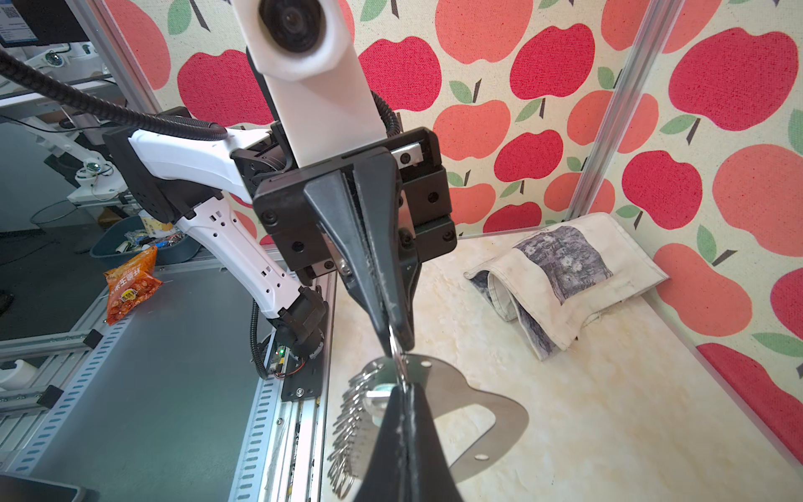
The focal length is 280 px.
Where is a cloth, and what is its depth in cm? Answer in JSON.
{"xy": [578, 267], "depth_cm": 61.5}
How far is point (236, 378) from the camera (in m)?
0.550
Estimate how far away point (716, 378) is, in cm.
51.5
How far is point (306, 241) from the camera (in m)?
0.140
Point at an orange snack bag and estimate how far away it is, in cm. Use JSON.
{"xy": [132, 283], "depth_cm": 65.2}
